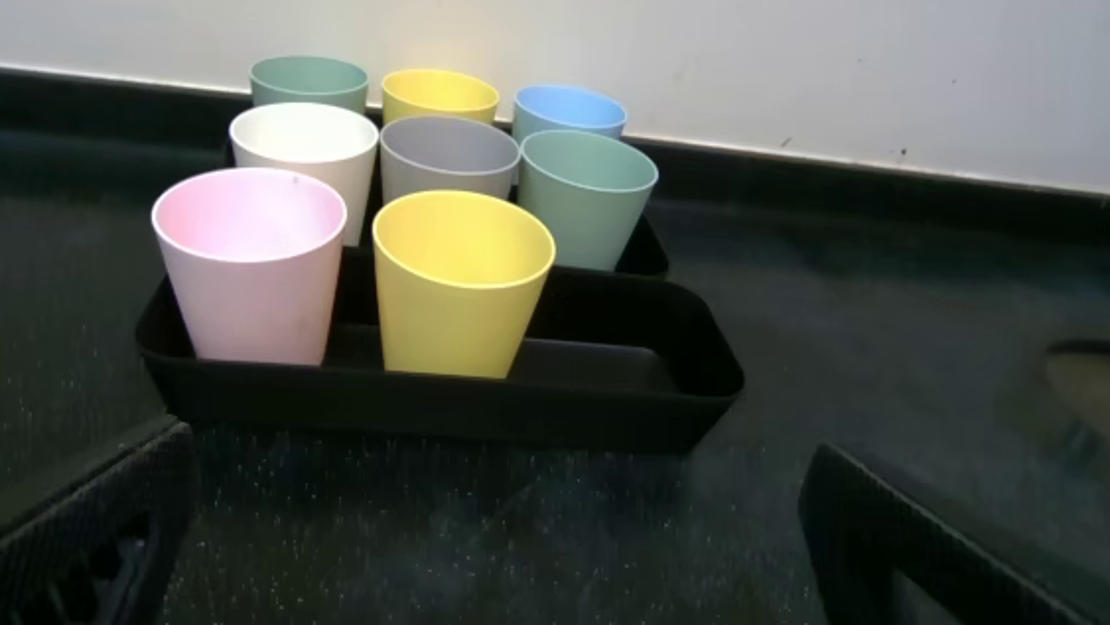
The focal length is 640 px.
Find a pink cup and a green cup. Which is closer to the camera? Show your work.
Pink cup: pixel (249, 221), depth ~ 29.1 cm
Green cup: pixel (564, 154), depth ~ 39.6 cm
Compare the depths: 29.1 < 39.6
Closer: pink cup
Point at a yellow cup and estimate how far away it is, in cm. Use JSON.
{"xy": [464, 259], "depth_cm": 30.8}
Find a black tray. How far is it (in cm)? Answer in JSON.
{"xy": [612, 359], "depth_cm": 35.2}
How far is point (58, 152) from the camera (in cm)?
47.2
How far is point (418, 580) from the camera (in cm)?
23.4
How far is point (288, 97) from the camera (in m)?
0.377
